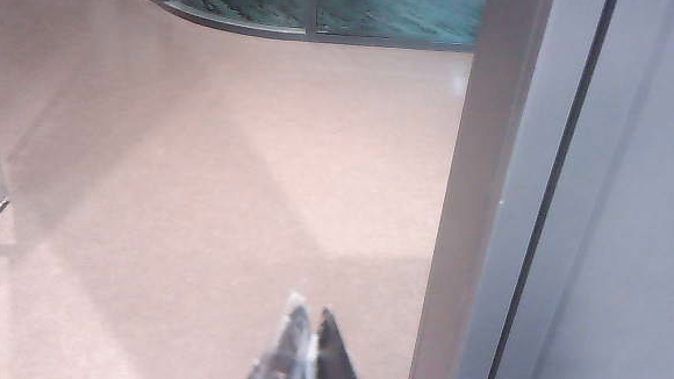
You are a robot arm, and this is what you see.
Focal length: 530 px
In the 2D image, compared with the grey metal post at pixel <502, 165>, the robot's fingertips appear lower.
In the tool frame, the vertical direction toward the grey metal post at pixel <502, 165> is down.
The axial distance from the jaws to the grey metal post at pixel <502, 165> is 165 millimeters.
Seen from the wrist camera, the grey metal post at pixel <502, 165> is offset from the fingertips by 82 millimeters to the right.
